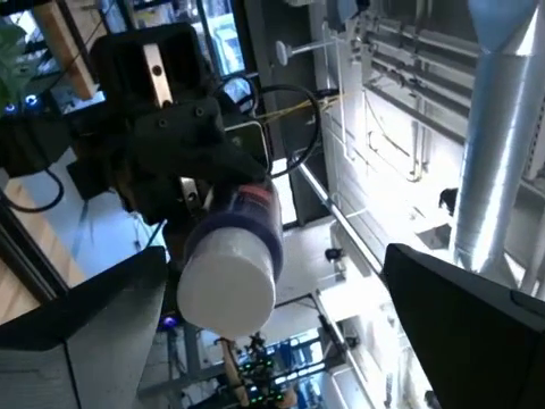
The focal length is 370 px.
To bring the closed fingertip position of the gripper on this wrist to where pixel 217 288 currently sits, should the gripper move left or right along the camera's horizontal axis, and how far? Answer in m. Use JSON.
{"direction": "left", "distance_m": 0.019}

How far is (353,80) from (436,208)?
1733 millimetres

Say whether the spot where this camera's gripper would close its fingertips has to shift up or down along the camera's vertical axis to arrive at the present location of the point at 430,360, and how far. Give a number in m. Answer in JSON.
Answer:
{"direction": "down", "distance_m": 0.019}

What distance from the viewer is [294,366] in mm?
4455

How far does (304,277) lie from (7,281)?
4.474 meters

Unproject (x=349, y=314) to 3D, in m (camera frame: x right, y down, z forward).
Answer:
(0.984, 1.414, 4.851)

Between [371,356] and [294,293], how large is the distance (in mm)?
1291

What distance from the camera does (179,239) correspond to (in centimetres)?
22.6

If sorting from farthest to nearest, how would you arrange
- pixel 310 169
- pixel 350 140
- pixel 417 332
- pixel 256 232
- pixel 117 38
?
pixel 310 169 → pixel 350 140 → pixel 117 38 → pixel 256 232 → pixel 417 332

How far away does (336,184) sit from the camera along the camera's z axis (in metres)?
5.401

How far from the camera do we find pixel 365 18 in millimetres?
3755

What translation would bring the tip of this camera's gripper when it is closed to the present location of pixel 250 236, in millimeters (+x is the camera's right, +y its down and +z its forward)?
(-11, -8, 5)

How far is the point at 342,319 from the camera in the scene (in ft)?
15.992

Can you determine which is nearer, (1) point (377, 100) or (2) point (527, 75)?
(2) point (527, 75)

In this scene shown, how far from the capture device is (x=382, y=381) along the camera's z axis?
187.08 inches

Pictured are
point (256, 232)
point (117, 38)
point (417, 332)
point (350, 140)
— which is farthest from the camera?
point (350, 140)

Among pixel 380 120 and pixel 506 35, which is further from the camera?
pixel 380 120

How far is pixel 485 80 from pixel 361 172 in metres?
2.652

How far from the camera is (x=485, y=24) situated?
2.120 metres

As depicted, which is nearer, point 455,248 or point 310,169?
point 455,248

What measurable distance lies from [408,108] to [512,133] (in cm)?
155.6

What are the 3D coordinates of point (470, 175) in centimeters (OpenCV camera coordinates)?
(147.0, -21.6, 283.0)

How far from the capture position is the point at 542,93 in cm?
232.1

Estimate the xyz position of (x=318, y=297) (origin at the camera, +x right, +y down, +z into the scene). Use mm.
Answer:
(587, 1191, 4825)

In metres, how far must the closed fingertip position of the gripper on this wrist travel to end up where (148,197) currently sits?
0.155

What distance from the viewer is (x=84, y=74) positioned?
58.12 inches
